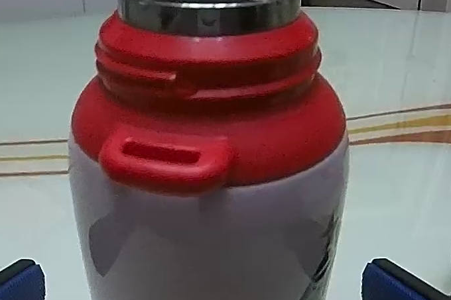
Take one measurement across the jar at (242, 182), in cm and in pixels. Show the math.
Actual size ~ 6.8 cm
Edge pixels: (69, 182), (345, 182)
Size in the image = 345 - 69 = 276 px
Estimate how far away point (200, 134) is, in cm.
10.3
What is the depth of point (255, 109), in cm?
10.5
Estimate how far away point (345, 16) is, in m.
0.583
